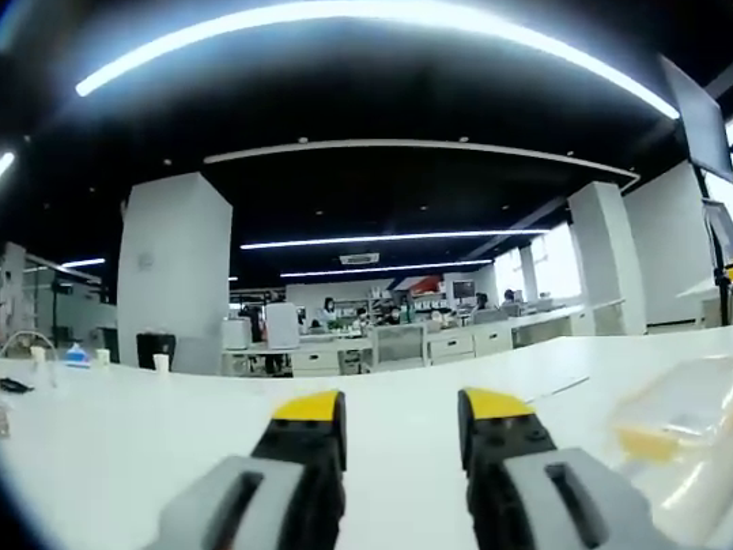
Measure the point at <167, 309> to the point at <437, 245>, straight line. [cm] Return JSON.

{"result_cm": 432.9}

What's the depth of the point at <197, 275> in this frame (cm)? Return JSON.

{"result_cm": 273.5}

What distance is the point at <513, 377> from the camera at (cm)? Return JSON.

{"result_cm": 65.0}

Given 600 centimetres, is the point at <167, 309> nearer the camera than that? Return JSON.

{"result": true}

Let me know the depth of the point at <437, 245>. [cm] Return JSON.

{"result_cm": 504.6}

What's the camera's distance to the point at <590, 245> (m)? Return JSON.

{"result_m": 3.540}

